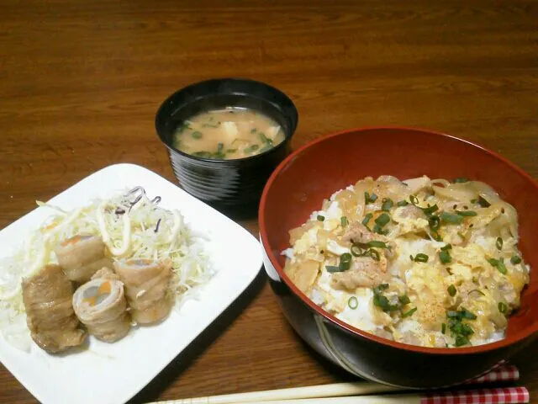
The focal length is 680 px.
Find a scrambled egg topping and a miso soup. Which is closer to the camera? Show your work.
Scrambled egg topping: at (414, 260), depth ≈ 41.0 cm
Miso soup: at (228, 134), depth ≈ 53.5 cm
Comparison: 41.0 < 53.5
Closer to the camera: scrambled egg topping
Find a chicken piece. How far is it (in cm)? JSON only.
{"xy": [51, 310], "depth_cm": 40.0}
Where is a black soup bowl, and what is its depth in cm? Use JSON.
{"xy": [225, 172], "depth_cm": 46.6}
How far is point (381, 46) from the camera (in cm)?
72.1
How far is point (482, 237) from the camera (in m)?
0.43
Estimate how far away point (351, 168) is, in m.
0.48
